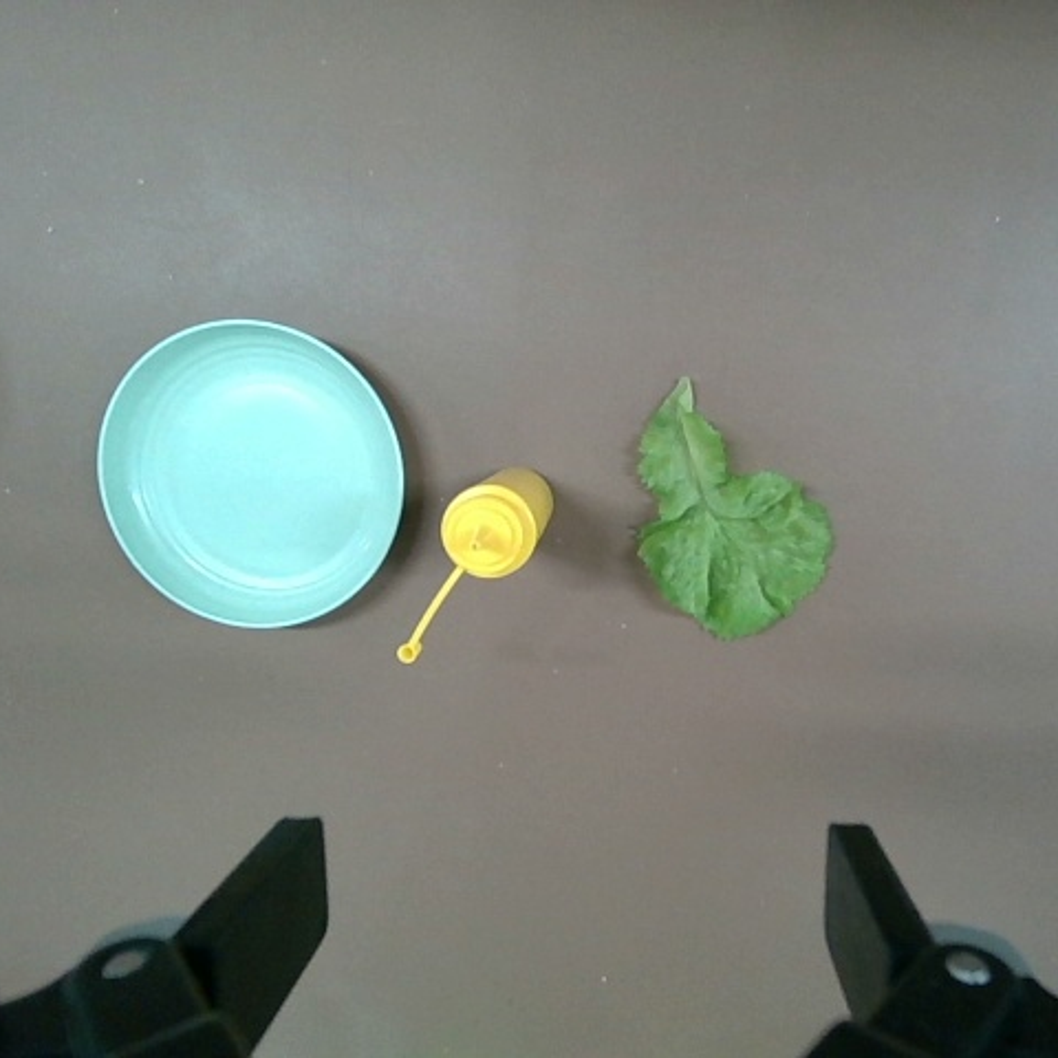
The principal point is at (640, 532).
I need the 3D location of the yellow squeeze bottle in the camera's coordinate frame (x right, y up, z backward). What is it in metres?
-0.069, 0.005, -0.419
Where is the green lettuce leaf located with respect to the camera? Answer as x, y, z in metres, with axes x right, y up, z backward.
0.057, -0.003, -0.559
